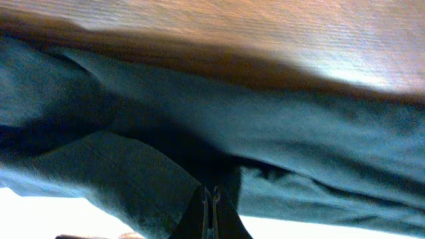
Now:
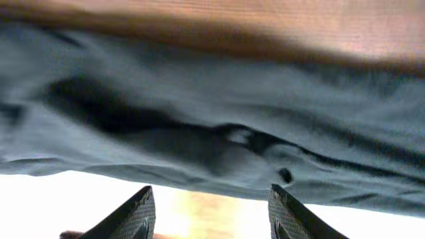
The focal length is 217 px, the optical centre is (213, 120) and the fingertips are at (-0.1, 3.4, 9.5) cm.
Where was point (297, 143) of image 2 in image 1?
[308, 174]
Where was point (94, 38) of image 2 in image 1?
[92, 60]
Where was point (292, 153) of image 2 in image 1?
[302, 183]
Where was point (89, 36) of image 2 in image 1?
[86, 57]
